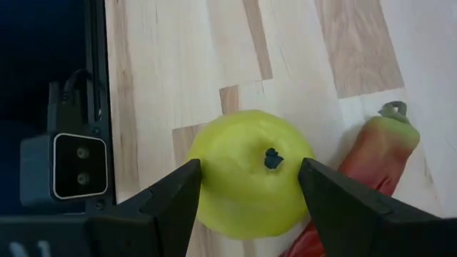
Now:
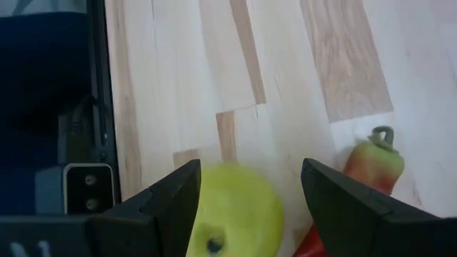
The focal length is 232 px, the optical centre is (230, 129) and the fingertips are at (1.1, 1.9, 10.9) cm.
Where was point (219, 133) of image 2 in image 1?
[222, 109]
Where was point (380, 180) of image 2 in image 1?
[395, 152]
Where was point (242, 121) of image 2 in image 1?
[247, 96]
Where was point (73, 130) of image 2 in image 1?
[64, 100]
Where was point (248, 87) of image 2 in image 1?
[254, 61]
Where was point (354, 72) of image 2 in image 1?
[364, 47]
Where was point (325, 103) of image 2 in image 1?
[334, 78]
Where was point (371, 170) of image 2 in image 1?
[386, 140]
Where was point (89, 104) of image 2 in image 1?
[83, 78]
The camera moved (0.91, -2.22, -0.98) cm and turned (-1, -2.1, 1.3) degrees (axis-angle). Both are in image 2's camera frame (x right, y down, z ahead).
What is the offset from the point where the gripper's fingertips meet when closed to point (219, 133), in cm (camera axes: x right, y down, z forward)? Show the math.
Match in image 1: (222, 109)
Lens distortion: small
Without the rotation = (222, 109) rotated by (1, 2.1, -1.3) degrees = (230, 105)
Shift in y = 105 − 133 = -28 px
Pixels from centre = 105 − 129 = -24 px
Depth = (focal length × move down − pixels from centre × move ahead) ÷ shift = (232 × (-2.22) − (-24) × (-0.98)) ÷ (-28) = (-515.04 − 23.52) ÷ (-28) = -538.56 ÷ (-28) = 19.2 cm
Right of the camera = (x − centre x) × depth ÷ focal length = (219 − 230) × 19.2 ÷ 232 = -0.9 cm
Down from the camera = (y − centre y) × depth ÷ focal length = (133 − 129) × 19.2 ÷ 232 = 0.3 cm
Offset = (right, down, depth) − fingertips = (-0.9, 0.3, 19.2) − (1.1, 1.9, 10.9) = (-2.0, -1.6, 8.3) cm
If I closed now, would that point be between the fingertips? no
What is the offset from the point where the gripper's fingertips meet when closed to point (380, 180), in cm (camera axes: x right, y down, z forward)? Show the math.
Match in image 1: (395, 152)
Lens distortion: small
Without the rotation = (395, 152) rotated by (1, 2.1, -1.3) degrees = (408, 145)
Shift in y = 145 − 180 = -35 px
Pixels from centre = 145 − 129 = 16 px
Depth = (focal length × move down − pixels from centre × move ahead) ÷ shift = (232 × (-2.22) − 16 × (-0.98)) ÷ (-35) = (-515.04 − (-15.68)) ÷ (-35) = -499.36 ÷ (-35) = 14.3 cm
Right of the camera ≈ 9.4 cm
Down from the camera ≈ 3.2 cm
Offset = (right, down, depth) − fingertips = (9.4, 3.2, 14.3) − (1.1, 1.9, 10.9) = (8.3, 1.3, 3.4) cm
If I closed now, would that point be between the fingertips? no
